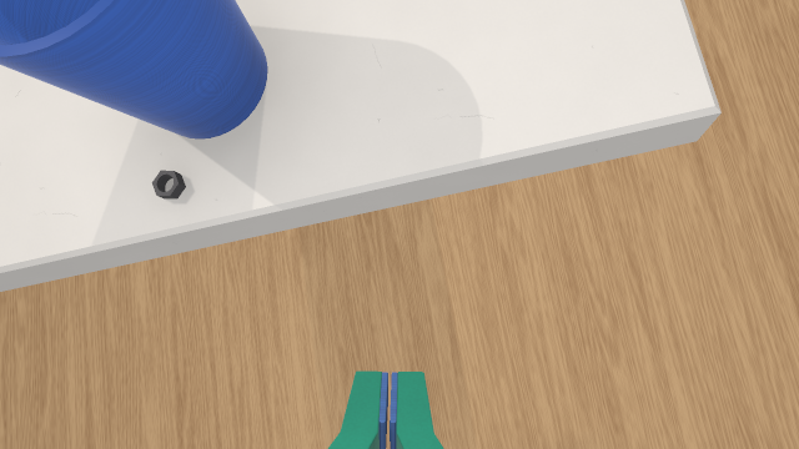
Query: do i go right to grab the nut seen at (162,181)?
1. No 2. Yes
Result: 1
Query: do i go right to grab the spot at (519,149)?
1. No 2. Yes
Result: 2
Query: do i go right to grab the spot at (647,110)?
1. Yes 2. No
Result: 1
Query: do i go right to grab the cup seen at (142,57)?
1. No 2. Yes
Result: 1
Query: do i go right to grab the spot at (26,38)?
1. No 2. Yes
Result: 1
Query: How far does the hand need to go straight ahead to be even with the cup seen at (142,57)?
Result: 2.1 cm
